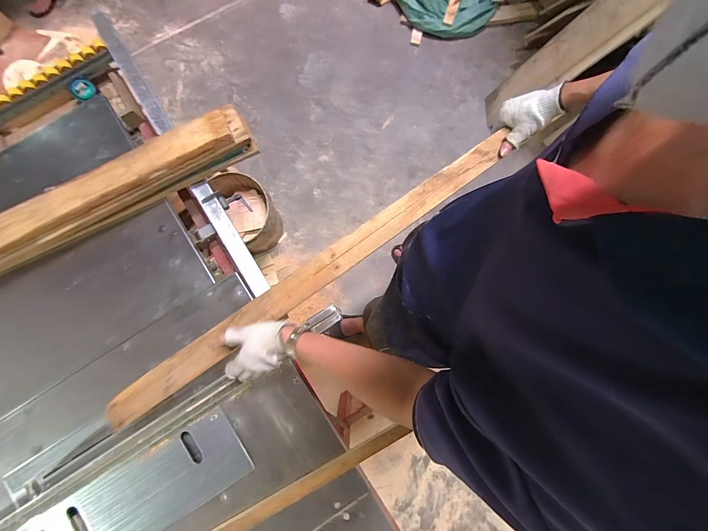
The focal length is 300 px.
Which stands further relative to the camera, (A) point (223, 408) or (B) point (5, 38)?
(B) point (5, 38)

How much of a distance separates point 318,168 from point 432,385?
1.271 meters

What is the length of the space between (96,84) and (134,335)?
68.7cm

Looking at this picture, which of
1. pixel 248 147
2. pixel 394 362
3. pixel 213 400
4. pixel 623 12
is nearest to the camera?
pixel 394 362

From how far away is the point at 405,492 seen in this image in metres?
1.303

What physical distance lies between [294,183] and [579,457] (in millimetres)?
1424

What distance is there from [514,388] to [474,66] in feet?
5.390

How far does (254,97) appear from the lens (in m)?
1.479

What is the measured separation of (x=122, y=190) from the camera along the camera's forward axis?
668mm

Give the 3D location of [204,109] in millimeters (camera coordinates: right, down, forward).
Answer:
(-747, -780, 1512)

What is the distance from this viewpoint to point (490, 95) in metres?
1.380

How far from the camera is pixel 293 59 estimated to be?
4.782ft

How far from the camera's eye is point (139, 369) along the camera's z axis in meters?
0.694

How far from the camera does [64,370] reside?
69.4 centimetres

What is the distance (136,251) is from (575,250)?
0.839 metres

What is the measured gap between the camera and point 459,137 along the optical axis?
141.9cm

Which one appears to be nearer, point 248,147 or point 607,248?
point 607,248

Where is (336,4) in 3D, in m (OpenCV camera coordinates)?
(-0.085, -1.255, 1.456)

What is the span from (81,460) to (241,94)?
1.504 m

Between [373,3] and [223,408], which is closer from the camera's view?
[223,408]

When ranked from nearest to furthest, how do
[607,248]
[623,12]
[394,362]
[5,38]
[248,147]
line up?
[607,248]
[394,362]
[248,147]
[623,12]
[5,38]

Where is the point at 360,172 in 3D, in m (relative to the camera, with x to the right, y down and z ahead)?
(0.030, -0.439, 1.427)

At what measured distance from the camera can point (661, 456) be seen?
0.391 ft
